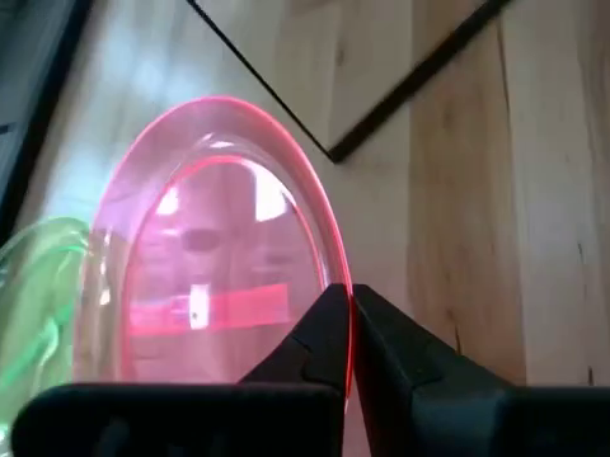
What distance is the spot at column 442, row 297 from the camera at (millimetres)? 168 millimetres
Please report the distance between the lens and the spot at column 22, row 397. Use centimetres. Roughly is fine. 28 centimetres
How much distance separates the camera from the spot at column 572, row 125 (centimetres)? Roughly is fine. 17 centimetres
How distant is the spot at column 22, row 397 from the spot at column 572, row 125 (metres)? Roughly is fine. 0.36 metres
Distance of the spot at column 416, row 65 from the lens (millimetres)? 214 millimetres
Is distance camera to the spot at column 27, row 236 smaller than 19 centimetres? no
